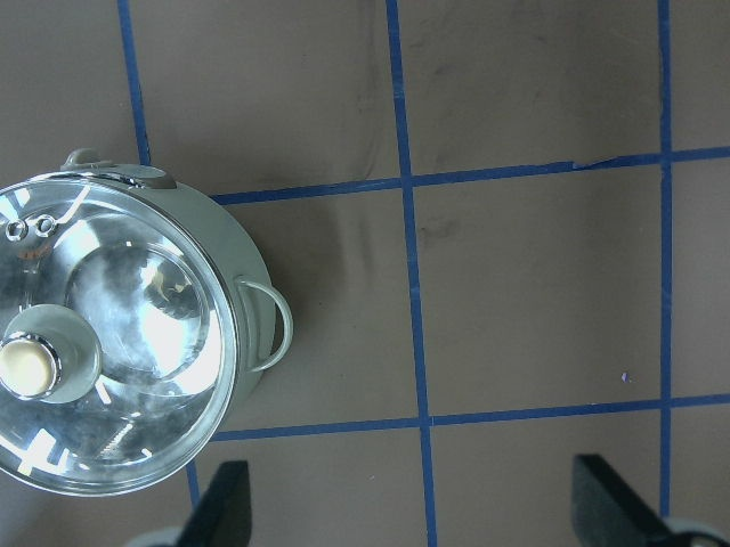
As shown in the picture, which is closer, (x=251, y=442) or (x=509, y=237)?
(x=509, y=237)

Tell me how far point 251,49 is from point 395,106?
139 millimetres

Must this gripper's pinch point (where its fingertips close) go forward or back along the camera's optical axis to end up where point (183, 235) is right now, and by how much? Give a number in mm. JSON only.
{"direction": "forward", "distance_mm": 210}

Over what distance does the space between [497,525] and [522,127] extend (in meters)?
0.398

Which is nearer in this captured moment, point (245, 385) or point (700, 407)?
point (245, 385)

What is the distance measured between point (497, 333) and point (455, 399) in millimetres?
78

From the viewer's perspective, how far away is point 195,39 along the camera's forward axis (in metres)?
0.475

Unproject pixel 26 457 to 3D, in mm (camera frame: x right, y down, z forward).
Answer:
(-266, 145, 404)

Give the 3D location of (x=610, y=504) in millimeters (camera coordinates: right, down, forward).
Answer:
(55, 54, 122)

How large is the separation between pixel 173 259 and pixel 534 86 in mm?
346

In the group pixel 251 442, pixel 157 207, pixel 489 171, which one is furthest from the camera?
pixel 251 442

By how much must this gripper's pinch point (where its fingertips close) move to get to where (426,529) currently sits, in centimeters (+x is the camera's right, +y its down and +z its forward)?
(4.5, 20.8, 38.4)

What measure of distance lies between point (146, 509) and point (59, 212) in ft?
1.104

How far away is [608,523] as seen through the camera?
0.123 m

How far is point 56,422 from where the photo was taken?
1.322 ft

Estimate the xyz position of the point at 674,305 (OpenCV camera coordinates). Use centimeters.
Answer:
(28.6, 3.4, 49.8)

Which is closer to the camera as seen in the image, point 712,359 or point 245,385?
point 245,385

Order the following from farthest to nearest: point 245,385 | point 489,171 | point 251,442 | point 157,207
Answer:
point 251,442 → point 489,171 → point 245,385 → point 157,207

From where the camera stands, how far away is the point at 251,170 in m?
0.492

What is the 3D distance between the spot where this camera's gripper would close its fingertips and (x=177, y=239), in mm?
271

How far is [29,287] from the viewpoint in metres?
0.430

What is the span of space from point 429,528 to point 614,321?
0.280m

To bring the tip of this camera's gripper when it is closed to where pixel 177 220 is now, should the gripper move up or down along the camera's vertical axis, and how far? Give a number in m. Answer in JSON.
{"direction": "up", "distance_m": 0.095}

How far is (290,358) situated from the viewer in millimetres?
520

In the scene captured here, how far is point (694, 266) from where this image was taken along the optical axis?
0.491 m

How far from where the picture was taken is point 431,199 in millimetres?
490

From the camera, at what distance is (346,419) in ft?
1.733
